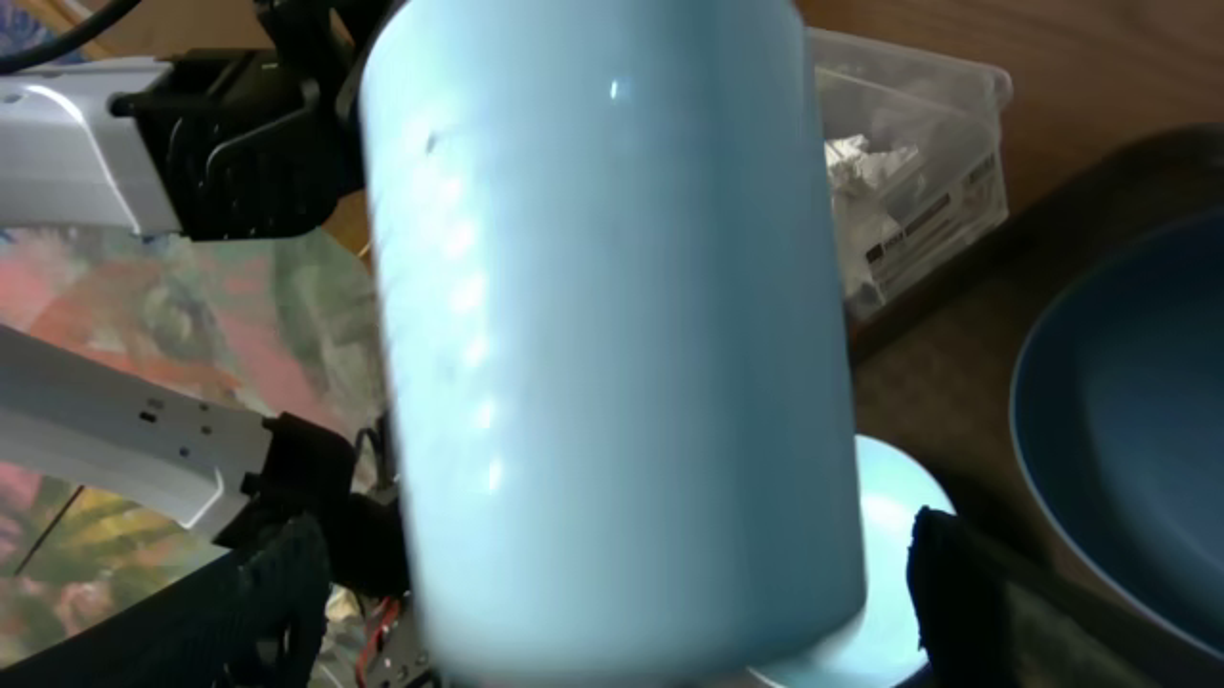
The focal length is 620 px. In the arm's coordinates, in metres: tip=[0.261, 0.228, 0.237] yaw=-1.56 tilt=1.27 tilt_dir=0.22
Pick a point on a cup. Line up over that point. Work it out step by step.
Cup: at (612, 327)
Where the gripper would land: (605, 568)
Offset right in the image ≈ 0.028 m
Offset up in the image ≈ 0.005 m
Image right, in the arm's axes = (cos(yaw), sin(yaw)) = (cos(-1.56), sin(-1.56)) = (0.011, -1.000)
Image up, in the arm's axes = (-sin(yaw), cos(yaw)) = (1.000, 0.011)
Move = offset right × image right + offset up × image up = 0.028 × (0.011, -1.000) + 0.005 × (1.000, 0.011) = (0.005, -0.028) m
New position = tip + move = (0.261, 0.228) + (0.005, -0.028) = (0.266, 0.200) m
Distance to move = √(0.005² + (-0.028)²) = 0.028 m
Lined up before the move (within 0.02 m)? 0.028 ≥ 0.02, so no
